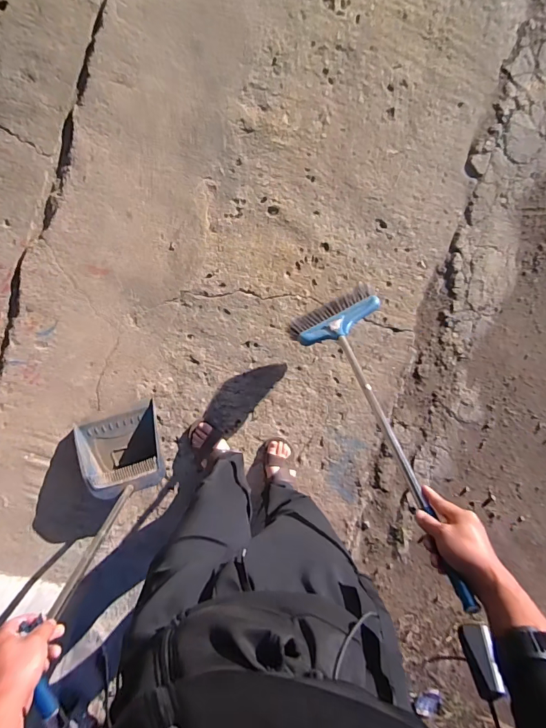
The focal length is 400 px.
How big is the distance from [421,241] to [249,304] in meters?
0.688

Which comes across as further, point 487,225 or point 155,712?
point 487,225

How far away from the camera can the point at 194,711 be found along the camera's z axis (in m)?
0.318

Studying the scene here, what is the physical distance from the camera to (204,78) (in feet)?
4.253

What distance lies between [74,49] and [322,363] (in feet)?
4.174

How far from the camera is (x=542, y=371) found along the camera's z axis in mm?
1567

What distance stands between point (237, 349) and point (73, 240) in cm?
61.9

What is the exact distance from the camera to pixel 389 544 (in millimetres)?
1551

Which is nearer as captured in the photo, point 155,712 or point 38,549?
point 155,712

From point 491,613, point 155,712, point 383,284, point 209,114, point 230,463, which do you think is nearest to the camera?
point 155,712

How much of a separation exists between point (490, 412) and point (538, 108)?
3.783 feet

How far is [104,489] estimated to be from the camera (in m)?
1.260

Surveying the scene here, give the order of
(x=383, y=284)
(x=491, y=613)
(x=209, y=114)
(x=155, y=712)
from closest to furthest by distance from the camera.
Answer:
(x=155, y=712), (x=491, y=613), (x=209, y=114), (x=383, y=284)

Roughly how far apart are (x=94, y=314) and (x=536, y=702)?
1317 millimetres

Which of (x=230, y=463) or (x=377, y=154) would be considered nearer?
(x=230, y=463)

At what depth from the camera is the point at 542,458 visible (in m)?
1.591

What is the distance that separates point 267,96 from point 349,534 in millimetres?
1566

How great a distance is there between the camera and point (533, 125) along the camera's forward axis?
1500 millimetres

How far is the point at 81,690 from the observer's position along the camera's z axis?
1.333 meters

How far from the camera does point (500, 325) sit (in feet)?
5.069

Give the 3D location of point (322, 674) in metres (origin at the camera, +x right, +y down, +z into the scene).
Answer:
(0.053, 0.331, 0.429)

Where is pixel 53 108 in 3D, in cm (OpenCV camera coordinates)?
(-68.7, -79.9, 125.8)

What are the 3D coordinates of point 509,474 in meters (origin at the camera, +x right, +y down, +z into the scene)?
(0.935, 0.438, 1.591)
